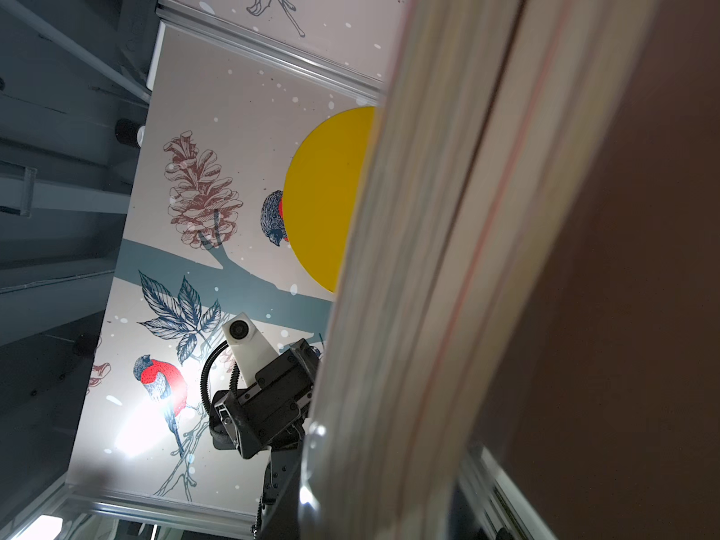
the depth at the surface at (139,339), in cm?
72.5cm
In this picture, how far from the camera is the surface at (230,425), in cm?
33.0cm
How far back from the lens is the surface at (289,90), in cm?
68.6cm
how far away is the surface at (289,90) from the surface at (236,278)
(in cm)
42.1cm
